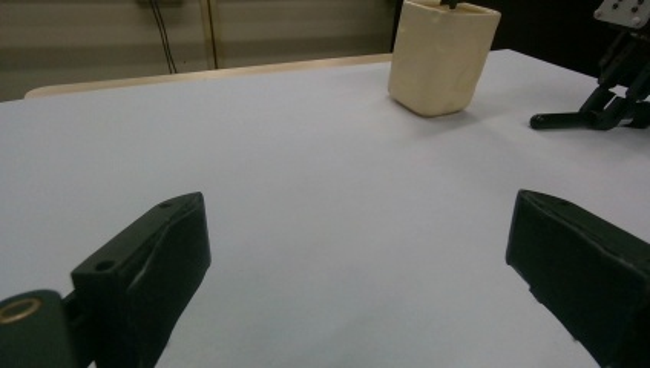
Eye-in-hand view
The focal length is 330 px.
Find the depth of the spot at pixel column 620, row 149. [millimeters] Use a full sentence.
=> The distance from the camera to the spot at pixel column 620, row 149 is 354 mm.
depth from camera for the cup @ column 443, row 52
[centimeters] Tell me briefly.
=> The depth of the cup @ column 443, row 52 is 32.6 cm.
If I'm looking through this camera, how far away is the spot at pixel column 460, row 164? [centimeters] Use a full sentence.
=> The spot at pixel column 460, row 164 has a depth from the camera of 30.4 cm.
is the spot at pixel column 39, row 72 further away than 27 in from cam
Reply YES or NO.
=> YES
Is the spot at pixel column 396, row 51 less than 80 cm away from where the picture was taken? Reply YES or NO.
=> YES
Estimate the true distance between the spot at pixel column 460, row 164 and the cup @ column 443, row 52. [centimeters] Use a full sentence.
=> distance from the spot at pixel column 460, row 164 to the cup @ column 443, row 52 is roughly 11.4 cm
